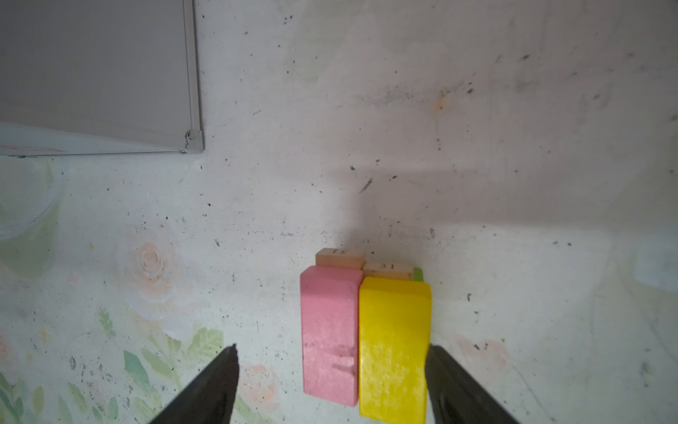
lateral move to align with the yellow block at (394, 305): Right 1.1 in
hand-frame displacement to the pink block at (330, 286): Right 0.0 in, up 0.6 in and forward 0.9 in
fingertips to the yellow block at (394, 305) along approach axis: 0.5 in
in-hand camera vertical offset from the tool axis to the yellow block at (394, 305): Up 0.5 in
